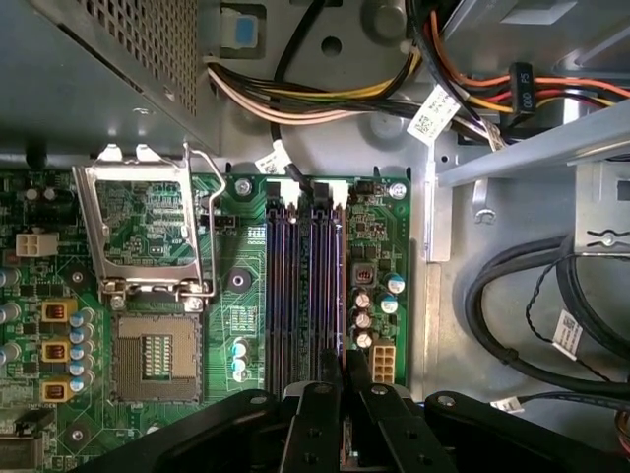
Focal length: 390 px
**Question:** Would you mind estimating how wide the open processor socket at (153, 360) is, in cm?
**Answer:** 4.0 centimetres

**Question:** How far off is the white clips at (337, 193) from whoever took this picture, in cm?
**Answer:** 16.6 centimetres

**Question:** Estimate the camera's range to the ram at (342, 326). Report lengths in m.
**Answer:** 0.171 metres

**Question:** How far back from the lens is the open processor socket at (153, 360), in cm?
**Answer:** 18.2 centimetres

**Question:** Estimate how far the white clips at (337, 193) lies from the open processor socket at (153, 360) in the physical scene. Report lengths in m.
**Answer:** 0.116 metres

